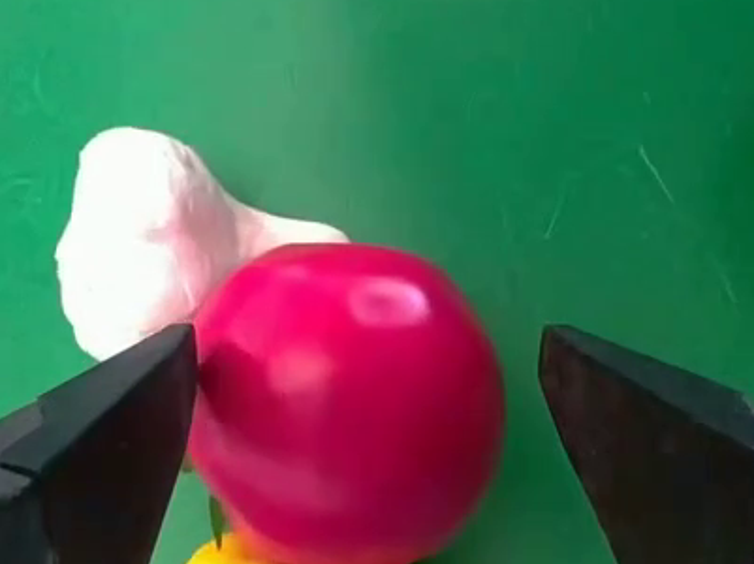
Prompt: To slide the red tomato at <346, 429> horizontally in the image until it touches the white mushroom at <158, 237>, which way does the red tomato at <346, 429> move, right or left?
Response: Left.

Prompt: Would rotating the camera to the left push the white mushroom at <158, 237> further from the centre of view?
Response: No.

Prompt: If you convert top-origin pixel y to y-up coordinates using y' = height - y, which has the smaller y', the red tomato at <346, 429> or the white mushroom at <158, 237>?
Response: The red tomato.

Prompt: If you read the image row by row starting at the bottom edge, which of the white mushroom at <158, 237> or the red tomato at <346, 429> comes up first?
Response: The red tomato.

